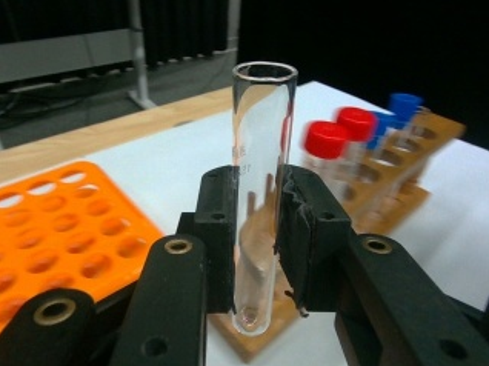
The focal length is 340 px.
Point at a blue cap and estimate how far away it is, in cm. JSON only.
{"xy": [406, 102], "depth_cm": 20.7}
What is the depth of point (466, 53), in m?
0.814
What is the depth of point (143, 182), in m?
0.329
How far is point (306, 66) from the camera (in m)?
1.234
